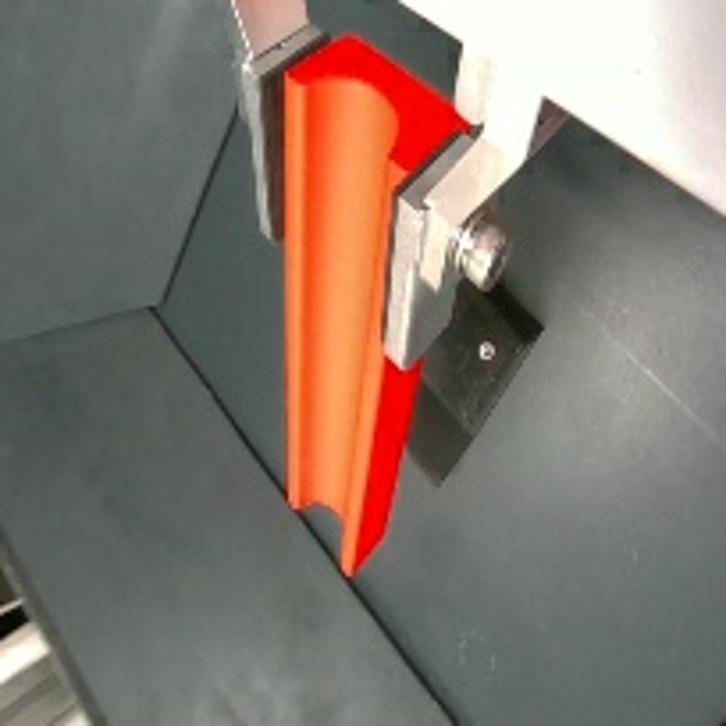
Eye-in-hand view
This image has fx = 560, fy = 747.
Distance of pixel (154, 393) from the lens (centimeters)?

52.4 centimetres

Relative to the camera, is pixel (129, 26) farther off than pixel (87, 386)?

no

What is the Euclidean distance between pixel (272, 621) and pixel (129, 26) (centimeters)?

38.4 centimetres

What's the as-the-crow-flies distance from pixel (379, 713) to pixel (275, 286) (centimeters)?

27.9 centimetres

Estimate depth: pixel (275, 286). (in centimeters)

48.6 centimetres

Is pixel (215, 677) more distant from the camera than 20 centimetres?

yes

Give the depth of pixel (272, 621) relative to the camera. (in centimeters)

45.8 centimetres

